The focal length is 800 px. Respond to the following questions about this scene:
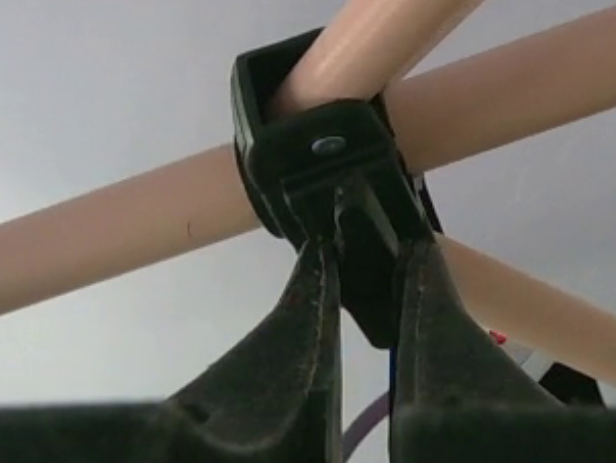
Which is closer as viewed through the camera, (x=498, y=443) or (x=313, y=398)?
(x=498, y=443)

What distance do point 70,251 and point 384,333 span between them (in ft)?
0.24

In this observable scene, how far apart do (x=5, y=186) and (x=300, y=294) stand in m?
0.71

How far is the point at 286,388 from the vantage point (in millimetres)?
85

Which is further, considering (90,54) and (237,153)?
(90,54)

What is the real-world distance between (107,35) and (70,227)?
0.58 m

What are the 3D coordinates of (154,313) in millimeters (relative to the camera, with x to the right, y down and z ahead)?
(-131, 69, 730)

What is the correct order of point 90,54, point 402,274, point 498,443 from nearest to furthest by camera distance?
point 498,443, point 402,274, point 90,54

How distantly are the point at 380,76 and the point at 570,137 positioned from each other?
0.53 m

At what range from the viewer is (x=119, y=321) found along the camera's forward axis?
74.0 centimetres

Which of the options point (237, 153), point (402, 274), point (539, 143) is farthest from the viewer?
point (539, 143)

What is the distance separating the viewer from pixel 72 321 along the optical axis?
75.2cm

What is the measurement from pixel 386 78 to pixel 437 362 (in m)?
0.06

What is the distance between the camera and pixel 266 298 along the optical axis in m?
0.70

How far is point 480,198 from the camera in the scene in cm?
65.4

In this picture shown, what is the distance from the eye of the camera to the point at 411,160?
0.14 meters

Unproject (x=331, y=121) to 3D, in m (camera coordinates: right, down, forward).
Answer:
(0.004, -0.019, 0.135)

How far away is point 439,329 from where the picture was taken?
0.327 ft

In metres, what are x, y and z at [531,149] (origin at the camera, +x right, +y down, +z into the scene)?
(0.182, -0.066, 0.635)

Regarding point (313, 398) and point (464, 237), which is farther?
point (464, 237)

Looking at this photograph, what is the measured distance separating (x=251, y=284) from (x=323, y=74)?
22.60 inches

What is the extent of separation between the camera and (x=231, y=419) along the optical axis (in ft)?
0.25

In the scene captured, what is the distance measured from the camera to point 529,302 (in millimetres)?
151
